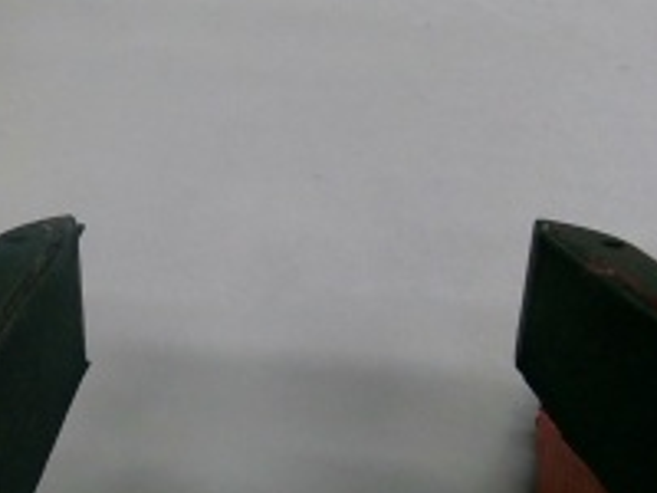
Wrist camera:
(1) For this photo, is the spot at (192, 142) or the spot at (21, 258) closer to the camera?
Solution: The spot at (21, 258) is closest.
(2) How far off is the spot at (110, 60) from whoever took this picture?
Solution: Its depth is about 17.4 cm.
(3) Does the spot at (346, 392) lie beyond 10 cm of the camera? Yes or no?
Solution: Yes
